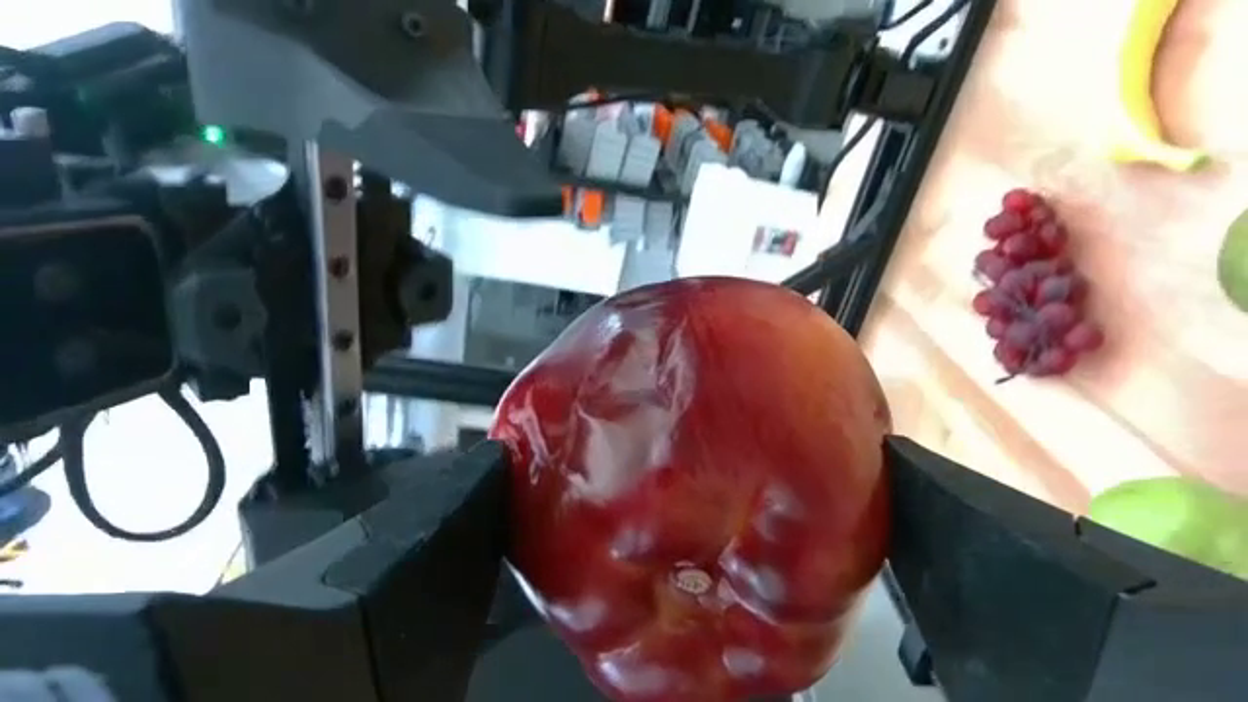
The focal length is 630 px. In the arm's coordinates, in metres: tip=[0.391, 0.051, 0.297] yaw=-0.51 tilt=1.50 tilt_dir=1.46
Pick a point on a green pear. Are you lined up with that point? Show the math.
Green pear: at (1172, 513)
Going straight down, the gripper lands: right of the image
Error right in the image ≈ -0.104 m
Error up in the image ≈ 0.081 m
Image right, in the arm's axes = (cos(yaw), sin(yaw)) = (cos(-0.51), sin(-0.51)) = (0.873, -0.488)
Image up, in the arm's axes = (-sin(yaw), cos(yaw)) = (0.488, 0.873)
Move = error right × image right + error up × image up = -0.104 × (0.873, -0.488) + 0.081 × (0.488, 0.873) = (-0.051, 0.121) m
Goal = tip + move = (0.391, 0.051) + (-0.051, 0.121) = (0.340, 0.172) m
Distance to move = √((-0.051)² + 0.121²) = 0.131 m
Lined up (within 0.02 m)? 0.131 ≥ 0.02, so no
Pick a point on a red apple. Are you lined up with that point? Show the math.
Red apple: at (691, 422)
Going straight down, the gripper lands: right of the image
Error right in the image ≈ 0.021 m (as if seen from straight overhead; perspective puts the point's pixel left of the landing spot)
Error up in the image ≈ -0.009 m
Image right, in the arm's axes = (cos(yaw), sin(yaw)) = (cos(-0.51), sin(-0.51)) = (0.873, -0.488)
Image up, in the arm's axes = (-sin(yaw), cos(yaw)) = (0.488, 0.873)
Move = error right × image right + error up × image up = 0.021 × (0.873, -0.488) + (-0.009) × (0.488, 0.873) = (0.014, -0.018) m
Goal = tip + move = (0.391, 0.051) + (0.014, -0.018) = (0.405, 0.033) m
Distance to move = √(0.014² + (-0.018)²) = 0.023 m
Lined up (within 0.02 m)? 0.023 ≥ 0.02, so no
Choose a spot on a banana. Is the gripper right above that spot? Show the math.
Banana: at (1141, 147)
Going straight down, the gripper lands: right of the image
Error right in the image ≈ -0.016 m
Error up in the image ≈ 0.262 m
Image right, in the arm's axes = (cos(yaw), sin(yaw)) = (cos(-0.51), sin(-0.51)) = (0.873, -0.488)
Image up, in the arm's axes = (-sin(yaw), cos(yaw)) = (0.488, 0.873)
Move = error right × image right + error up × image up = -0.016 × (0.873, -0.488) + 0.262 × (0.488, 0.873) = (0.114, 0.237) m
Goal = tip + move = (0.391, 0.051) + (0.114, 0.237) = (0.505, 0.288) m
Distance to move = √(0.114² + 0.237²) = 0.263 m
Lined up (within 0.02 m)? 0.263 ≥ 0.02, so no
